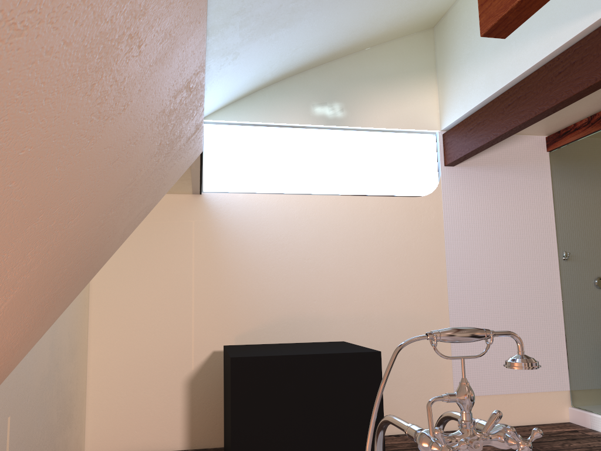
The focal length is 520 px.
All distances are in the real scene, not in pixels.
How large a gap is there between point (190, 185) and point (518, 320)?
2.95m

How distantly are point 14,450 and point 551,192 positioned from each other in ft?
14.6

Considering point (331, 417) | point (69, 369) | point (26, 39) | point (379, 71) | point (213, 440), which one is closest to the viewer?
point (26, 39)

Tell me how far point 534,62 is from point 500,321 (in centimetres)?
213

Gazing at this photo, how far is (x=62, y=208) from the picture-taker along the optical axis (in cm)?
90

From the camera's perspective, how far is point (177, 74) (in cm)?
95

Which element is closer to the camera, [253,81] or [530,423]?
[253,81]

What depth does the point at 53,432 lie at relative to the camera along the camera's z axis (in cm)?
290

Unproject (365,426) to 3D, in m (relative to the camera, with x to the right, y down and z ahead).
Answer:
(0.37, 1.03, 2.99)

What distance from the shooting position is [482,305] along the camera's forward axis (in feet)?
14.4

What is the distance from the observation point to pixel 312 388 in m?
2.94

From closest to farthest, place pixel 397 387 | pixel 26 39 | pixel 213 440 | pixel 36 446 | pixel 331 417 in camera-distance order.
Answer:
pixel 26 39 → pixel 36 446 → pixel 331 417 → pixel 213 440 → pixel 397 387

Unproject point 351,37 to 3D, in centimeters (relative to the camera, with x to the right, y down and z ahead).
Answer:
(41, -167, 415)

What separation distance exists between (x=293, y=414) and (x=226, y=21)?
2220 millimetres

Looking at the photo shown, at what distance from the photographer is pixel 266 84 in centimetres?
427

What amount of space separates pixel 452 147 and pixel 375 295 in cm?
140

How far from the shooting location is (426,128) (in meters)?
4.53

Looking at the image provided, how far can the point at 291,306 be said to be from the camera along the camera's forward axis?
409cm

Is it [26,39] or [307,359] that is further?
[307,359]

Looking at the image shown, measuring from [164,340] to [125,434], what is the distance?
0.72 metres

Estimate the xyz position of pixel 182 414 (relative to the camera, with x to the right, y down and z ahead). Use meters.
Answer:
(-0.87, 1.25, 3.86)

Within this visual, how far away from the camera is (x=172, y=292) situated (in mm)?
3923

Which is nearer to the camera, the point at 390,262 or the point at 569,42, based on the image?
the point at 569,42
